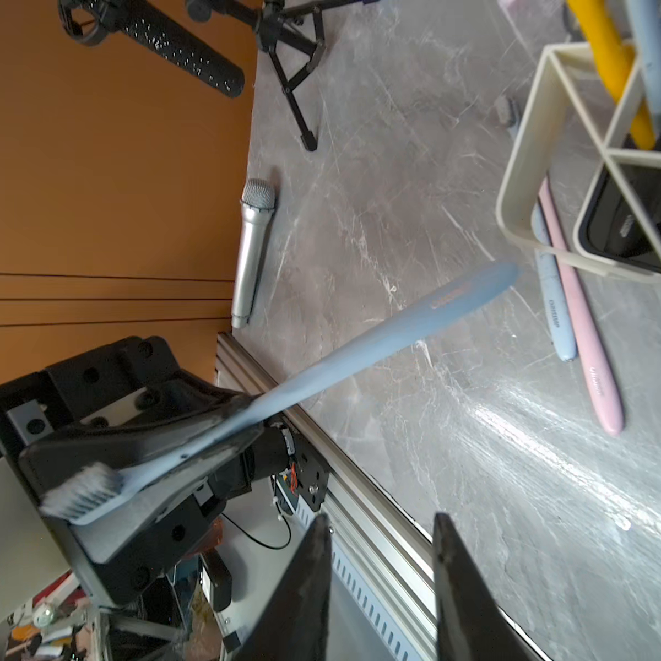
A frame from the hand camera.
how far is the pink toothbrush off the gripper centerline, left or right?
[a] 14.0 cm to the right
[b] 14.0 cm to the left
=> a
how far forward must the claw go to be level with the pink toothbrush
[a] 13.0 cm
[b] 8.1 cm
=> a
